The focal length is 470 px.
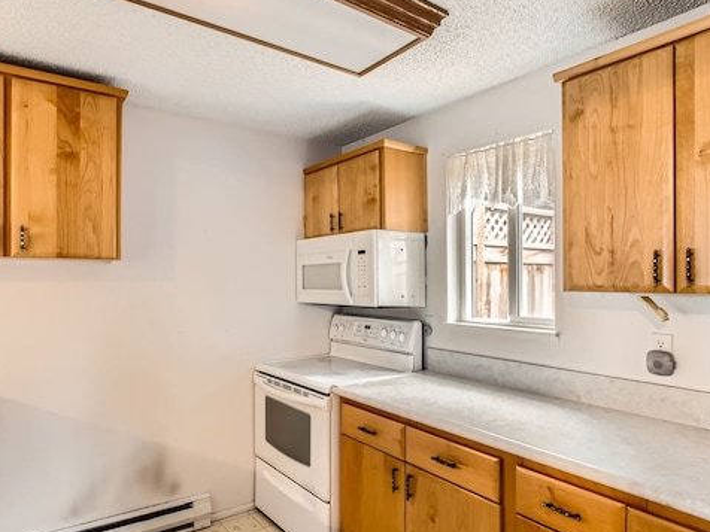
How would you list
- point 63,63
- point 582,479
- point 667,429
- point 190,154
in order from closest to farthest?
point 582,479 < point 667,429 < point 63,63 < point 190,154

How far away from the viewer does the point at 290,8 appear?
1.54m

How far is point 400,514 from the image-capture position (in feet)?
6.38

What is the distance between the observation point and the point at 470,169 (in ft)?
8.31

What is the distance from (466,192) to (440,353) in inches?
35.0

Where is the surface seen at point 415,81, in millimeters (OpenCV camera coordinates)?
(280, -876, 2286)

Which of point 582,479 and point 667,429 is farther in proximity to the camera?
point 667,429

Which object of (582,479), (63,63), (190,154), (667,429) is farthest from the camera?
(190,154)

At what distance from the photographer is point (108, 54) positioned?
191 centimetres

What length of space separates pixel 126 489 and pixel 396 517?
1480 millimetres

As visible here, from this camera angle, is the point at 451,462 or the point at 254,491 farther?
the point at 254,491

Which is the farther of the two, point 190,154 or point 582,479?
point 190,154

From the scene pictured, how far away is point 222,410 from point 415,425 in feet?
4.47

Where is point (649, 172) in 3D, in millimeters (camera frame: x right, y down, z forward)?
(925, -294, 1564)

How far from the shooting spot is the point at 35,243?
192 cm

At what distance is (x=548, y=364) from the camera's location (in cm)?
216

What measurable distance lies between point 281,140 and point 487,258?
151cm

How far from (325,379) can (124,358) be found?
110 centimetres

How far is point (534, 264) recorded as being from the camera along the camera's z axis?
2.35 m

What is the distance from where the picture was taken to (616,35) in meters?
1.94

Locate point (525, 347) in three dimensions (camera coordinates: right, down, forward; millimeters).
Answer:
(796, 389, 2246)

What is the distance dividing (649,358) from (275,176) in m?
2.22

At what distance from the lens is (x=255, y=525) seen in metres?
2.65
